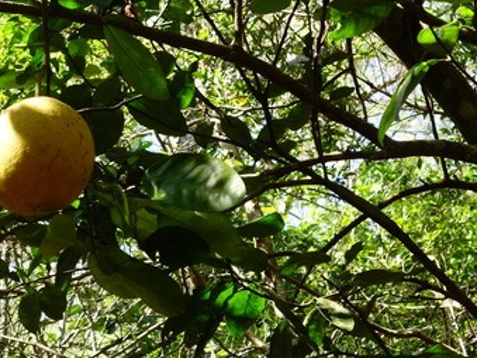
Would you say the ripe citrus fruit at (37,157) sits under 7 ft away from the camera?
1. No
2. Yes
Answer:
2
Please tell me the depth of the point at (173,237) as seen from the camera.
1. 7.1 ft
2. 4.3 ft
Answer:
2
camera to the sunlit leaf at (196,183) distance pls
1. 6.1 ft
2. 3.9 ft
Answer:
2
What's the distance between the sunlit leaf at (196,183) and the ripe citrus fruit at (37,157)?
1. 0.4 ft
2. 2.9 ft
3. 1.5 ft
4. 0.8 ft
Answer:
1
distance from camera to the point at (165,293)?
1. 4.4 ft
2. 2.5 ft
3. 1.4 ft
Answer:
1
